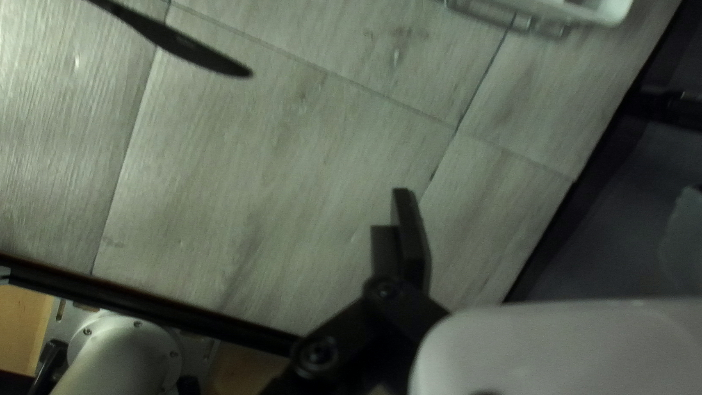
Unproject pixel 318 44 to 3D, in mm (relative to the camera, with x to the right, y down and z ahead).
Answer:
(-31, -148, 431)

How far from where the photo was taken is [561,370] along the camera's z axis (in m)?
0.071

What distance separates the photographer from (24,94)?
423 mm

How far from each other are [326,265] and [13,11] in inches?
15.06

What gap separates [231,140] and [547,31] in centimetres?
34.0

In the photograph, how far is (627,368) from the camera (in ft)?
0.232

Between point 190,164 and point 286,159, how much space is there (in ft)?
0.323

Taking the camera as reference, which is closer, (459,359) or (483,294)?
(459,359)

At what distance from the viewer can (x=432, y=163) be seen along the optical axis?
48.4 cm

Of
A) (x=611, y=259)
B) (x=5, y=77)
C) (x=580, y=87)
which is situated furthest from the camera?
(x=611, y=259)

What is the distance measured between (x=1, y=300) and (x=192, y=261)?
212mm

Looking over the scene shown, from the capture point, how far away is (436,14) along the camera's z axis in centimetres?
43.1

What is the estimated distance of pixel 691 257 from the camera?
0.443 feet

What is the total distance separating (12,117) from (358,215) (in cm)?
35.2

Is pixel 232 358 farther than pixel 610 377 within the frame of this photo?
Yes

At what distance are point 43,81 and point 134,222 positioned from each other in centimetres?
15.8

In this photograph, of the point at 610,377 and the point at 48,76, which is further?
the point at 48,76

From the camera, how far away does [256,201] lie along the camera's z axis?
0.480 metres

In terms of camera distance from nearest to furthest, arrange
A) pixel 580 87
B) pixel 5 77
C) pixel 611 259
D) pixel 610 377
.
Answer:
1. pixel 610 377
2. pixel 5 77
3. pixel 580 87
4. pixel 611 259

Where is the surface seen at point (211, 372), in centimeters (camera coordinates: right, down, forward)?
(-17.2, 21.7, 55.1)

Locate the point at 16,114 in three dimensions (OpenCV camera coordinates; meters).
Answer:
(-0.319, -0.079, 0.428)

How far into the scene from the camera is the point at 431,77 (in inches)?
17.81

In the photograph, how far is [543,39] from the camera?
448 millimetres
